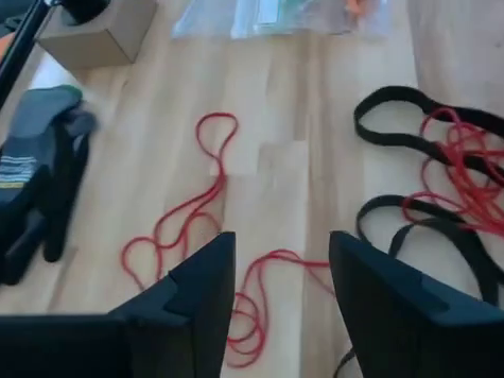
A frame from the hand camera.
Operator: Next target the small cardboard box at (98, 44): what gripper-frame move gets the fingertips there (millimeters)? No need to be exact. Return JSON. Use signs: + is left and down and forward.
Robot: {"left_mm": 191, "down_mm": -79, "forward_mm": 327}
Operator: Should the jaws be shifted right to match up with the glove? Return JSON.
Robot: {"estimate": false}
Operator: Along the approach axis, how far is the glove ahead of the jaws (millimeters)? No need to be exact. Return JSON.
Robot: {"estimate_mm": 203}
